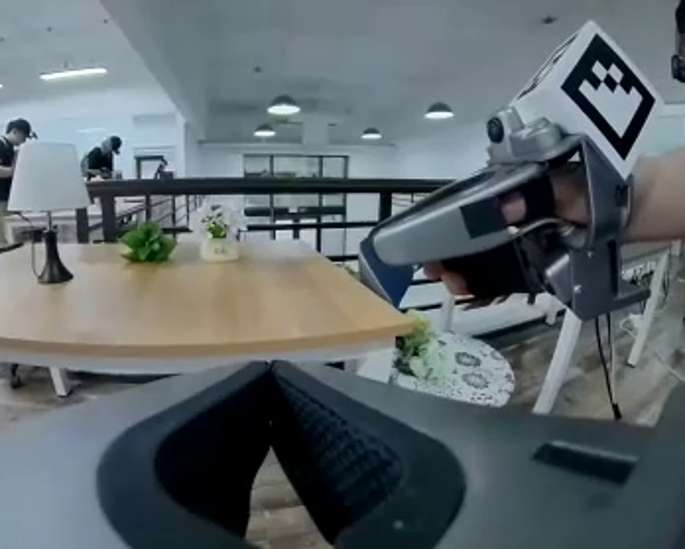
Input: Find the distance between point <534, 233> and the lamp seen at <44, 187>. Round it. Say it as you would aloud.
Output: eighty-seven centimetres
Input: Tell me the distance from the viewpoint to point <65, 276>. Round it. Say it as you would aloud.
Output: fifty-nine centimetres
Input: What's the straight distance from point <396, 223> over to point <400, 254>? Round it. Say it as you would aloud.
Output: two centimetres
